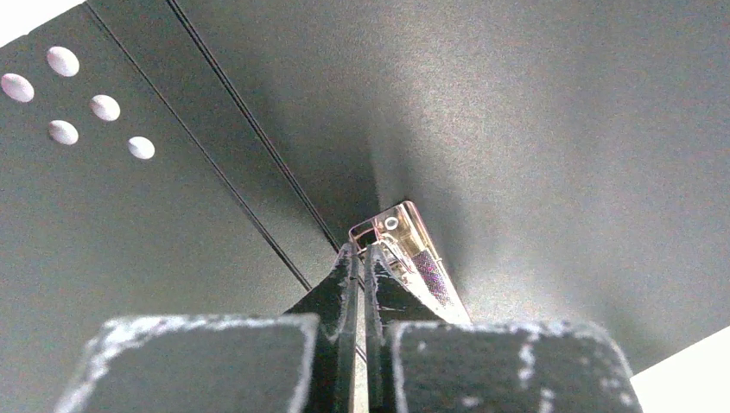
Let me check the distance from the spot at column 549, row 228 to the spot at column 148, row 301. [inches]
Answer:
6.9 inches
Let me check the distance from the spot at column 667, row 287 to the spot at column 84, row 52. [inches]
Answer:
11.4 inches
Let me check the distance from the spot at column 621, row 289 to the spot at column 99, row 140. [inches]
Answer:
9.9 inches
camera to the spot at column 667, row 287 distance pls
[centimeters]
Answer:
21.0 centimeters
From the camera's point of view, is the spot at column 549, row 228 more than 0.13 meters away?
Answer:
yes
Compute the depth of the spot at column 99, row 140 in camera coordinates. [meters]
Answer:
0.118 meters
